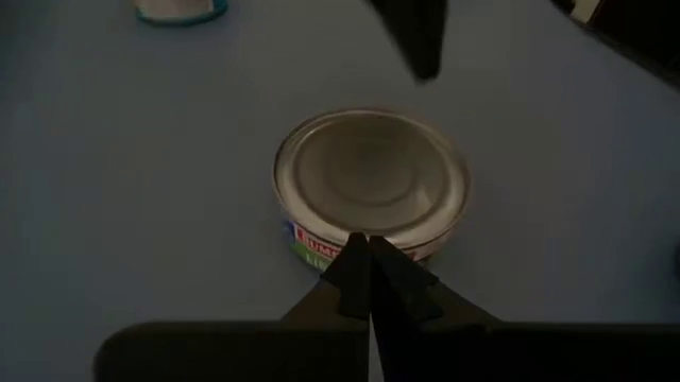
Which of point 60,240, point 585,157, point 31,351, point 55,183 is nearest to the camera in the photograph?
point 31,351

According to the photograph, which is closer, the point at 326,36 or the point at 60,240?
the point at 60,240

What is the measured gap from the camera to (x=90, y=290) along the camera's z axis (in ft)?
0.474

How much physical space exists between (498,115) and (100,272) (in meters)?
0.244

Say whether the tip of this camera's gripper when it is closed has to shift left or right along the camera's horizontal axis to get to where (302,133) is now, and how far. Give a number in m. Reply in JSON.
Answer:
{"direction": "left", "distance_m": 0.028}

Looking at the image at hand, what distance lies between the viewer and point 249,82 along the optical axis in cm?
24.7

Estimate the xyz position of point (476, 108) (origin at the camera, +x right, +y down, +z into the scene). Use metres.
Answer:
(0.092, -0.059, 0.235)

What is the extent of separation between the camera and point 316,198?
14.0 cm

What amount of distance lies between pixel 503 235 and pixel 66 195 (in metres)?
0.223

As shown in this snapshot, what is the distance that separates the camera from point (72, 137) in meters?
0.204

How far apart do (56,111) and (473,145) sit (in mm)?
265

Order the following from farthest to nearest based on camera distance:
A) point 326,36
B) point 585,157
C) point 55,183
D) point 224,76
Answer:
1. point 326,36
2. point 224,76
3. point 585,157
4. point 55,183

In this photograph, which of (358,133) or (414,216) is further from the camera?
(358,133)

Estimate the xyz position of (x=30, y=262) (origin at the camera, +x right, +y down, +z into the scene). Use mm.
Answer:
(-139, 30, 152)

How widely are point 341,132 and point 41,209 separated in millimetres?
154

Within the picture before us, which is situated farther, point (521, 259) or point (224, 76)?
point (224, 76)

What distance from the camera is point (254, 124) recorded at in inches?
8.54

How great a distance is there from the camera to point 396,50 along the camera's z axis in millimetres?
284

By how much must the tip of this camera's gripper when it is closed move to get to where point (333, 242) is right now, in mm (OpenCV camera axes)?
(-13, -1, 20)

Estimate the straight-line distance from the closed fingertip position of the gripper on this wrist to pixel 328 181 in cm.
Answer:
4.6

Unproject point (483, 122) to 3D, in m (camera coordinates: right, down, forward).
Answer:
(0.094, -0.048, 0.226)

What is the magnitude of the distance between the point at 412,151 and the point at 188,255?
0.370 ft

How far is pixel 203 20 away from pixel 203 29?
0.012m

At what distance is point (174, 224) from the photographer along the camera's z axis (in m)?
0.167

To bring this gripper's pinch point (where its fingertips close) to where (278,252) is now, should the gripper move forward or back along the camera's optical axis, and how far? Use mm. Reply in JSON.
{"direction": "forward", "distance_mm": 50}

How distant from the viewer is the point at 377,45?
28.7cm

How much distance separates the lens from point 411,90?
0.247 meters
